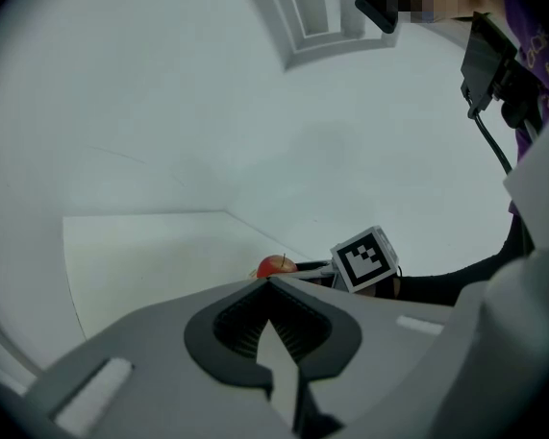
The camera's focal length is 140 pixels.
**I'd like the distance from the camera to the surface at (x=344, y=84). (in inches) Leave out the unit.**
18.8

**I'd like the distance from the camera to the surface at (x=177, y=166). (in inches) Leave out the unit.**
14.7

**I'd like the distance from the camera to the surface at (x=163, y=145). (in inches) Leave out the unit.**
11.9

**I'd like the distance from the camera to the surface at (x=186, y=229). (in inches) Leave out the unit.**
15.4

**I'd like the distance from the camera to the surface at (x=245, y=209). (in inches) Leave out the unit.**
26.7

**I'd like the distance from the camera to the surface at (x=387, y=125). (in inches) Leave out the unit.**
17.5

**What's the as-the-crow-flies distance from the surface at (x=186, y=229) to the surface at (x=177, y=166)? (in inches) Leave out the unit.**
7.6

**In this picture, how far from the camera is the surface at (x=366, y=307)? (in inches) Leave out the unit.**
2.5

